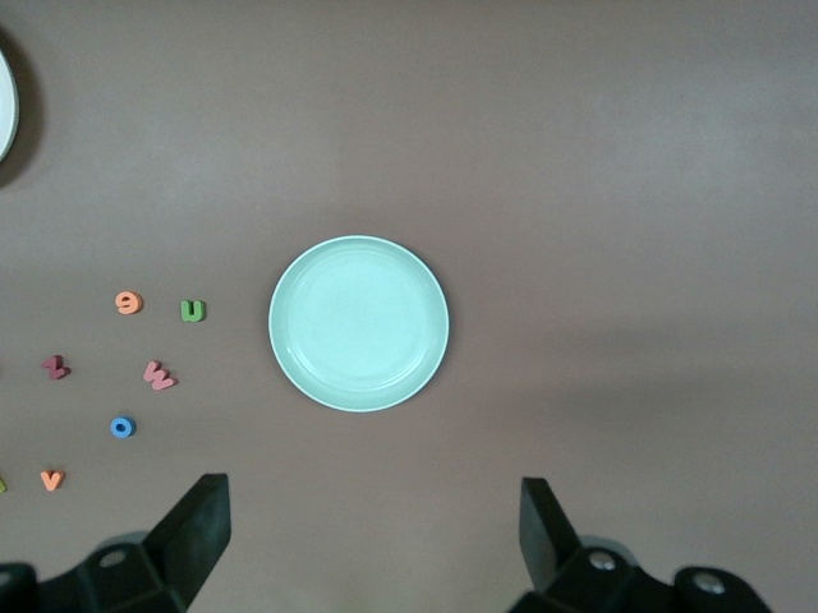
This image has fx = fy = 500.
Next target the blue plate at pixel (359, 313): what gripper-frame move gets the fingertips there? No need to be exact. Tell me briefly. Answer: The blue plate at pixel (359, 313) is 5 cm left, 1 cm up and 41 cm forward.
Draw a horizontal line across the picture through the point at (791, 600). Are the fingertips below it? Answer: No.
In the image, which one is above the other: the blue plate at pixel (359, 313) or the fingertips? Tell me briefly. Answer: In the image, the blue plate at pixel (359, 313) is above the fingertips.
